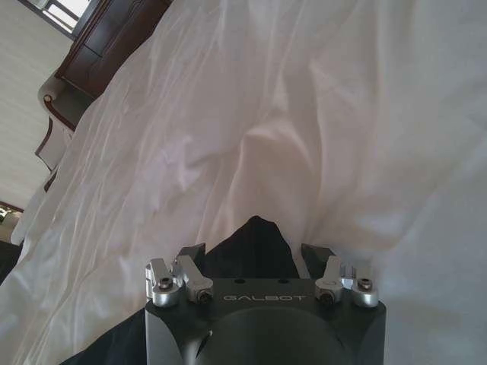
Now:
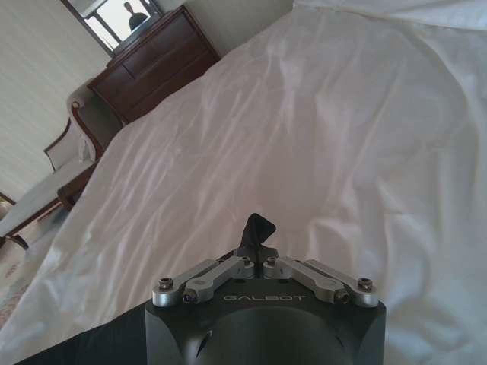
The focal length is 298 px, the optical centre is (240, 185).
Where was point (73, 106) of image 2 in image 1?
[45, 99]
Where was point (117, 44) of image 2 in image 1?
[75, 24]
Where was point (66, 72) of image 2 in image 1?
[32, 67]
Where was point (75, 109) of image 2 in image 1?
[49, 103]
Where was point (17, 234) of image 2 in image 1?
hidden
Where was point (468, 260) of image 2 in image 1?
[413, 113]
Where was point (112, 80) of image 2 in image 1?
[79, 64]
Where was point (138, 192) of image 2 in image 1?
[94, 163]
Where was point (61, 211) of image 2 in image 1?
hidden
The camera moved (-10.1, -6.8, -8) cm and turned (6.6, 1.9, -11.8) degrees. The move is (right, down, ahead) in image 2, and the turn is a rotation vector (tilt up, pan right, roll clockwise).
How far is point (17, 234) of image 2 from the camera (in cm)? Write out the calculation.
In image 1: hidden, so can't triangulate
Depth ≈ 328.3 cm
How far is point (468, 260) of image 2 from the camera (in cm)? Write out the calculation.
In image 1: (413, 113)
Lens distortion: small
Without the rotation = (413, 113) rotated by (-6.6, -1.9, 11.8) degrees = (405, 184)
Shift in y = 184 − 260 = -76 px
Pixels from centre = 184 − 185 = -1 px
Depth = (focal length × move down − pixels from centre × move ahead) / shift = (298 × (-6.8) − (-1) × (-8)) / (-76) = (-2026.4 − 8) / (-76) = -2034.4 / (-76) = 26.8 cm
